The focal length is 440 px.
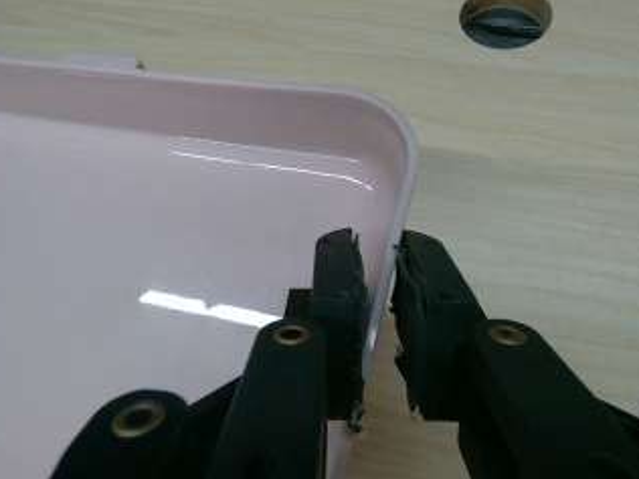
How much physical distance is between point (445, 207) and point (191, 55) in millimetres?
190

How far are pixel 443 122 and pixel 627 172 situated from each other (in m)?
0.09

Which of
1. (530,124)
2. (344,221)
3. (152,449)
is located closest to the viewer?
(152,449)

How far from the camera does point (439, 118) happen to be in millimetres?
230

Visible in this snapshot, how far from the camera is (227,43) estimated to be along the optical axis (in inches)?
11.01

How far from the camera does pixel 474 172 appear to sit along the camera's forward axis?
0.21 m

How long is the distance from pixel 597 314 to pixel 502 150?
88mm

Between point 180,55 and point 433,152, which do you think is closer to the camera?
point 433,152

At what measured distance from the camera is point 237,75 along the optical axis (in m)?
0.27

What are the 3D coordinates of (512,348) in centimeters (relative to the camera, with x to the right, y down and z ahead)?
(2.9, 1.7, 6.6)

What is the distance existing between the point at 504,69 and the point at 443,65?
0.106 feet

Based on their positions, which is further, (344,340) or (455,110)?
(455,110)

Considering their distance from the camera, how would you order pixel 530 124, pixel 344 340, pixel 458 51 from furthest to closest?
pixel 458 51, pixel 530 124, pixel 344 340

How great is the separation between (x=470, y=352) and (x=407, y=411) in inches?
4.94

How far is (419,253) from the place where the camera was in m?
0.09

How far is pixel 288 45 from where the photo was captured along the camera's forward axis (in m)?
0.27

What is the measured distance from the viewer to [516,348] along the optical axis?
0.07m

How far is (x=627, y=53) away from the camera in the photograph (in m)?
0.22

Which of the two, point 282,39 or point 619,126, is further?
point 282,39

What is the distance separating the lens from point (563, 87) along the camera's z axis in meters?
0.22

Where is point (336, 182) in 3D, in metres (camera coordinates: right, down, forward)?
(0.007, -0.022, 0.174)

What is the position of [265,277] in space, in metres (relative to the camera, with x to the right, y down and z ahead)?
(-0.020, 0.015, 0.170)

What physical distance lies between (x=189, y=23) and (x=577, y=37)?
0.24m
